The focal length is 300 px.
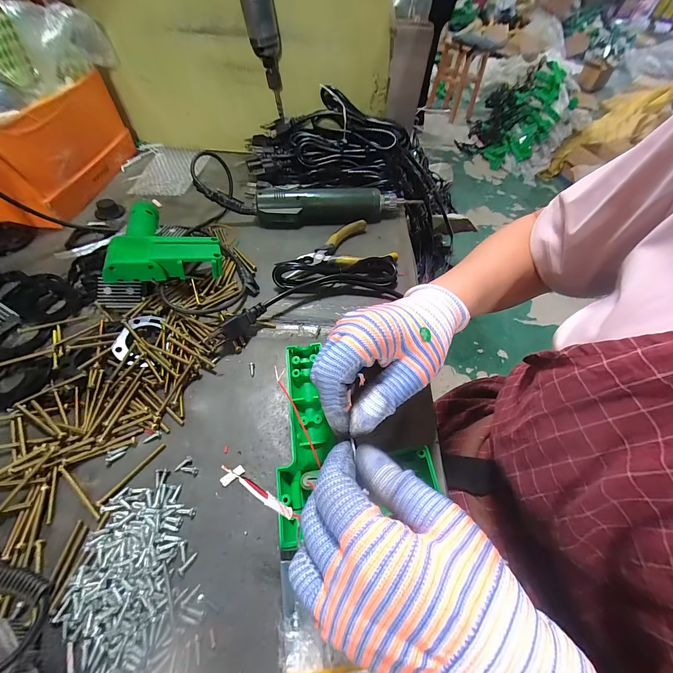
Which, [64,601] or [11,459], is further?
[11,459]

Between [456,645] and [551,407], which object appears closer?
[456,645]

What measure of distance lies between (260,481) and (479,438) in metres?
0.23

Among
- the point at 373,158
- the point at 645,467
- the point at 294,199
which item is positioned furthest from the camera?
the point at 373,158

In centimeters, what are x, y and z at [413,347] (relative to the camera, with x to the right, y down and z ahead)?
(5.0, 0.7, 19.3)

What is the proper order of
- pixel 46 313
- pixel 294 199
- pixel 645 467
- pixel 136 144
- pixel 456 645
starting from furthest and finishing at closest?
pixel 136 144 → pixel 294 199 → pixel 46 313 → pixel 645 467 → pixel 456 645

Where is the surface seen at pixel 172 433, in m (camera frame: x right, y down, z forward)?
(-0.143, 0.085, 0.263)

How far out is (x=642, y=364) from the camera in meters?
0.15

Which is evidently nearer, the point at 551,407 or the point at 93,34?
the point at 551,407

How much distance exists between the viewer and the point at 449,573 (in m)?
0.13

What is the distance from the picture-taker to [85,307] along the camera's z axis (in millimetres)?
343

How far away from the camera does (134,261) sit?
1.013 ft

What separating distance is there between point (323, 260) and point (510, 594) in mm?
347

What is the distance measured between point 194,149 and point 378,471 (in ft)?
2.25

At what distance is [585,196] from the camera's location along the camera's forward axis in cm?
24.2

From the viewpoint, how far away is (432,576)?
0.12m

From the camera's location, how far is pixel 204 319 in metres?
0.34

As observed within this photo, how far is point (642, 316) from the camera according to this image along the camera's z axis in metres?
0.17

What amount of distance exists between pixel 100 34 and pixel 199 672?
0.75 m

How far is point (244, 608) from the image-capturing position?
19.9cm

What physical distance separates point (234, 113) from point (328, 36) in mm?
194

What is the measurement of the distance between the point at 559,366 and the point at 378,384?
0.11 metres

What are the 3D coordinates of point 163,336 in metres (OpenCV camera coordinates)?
(-0.176, 0.000, 0.306)
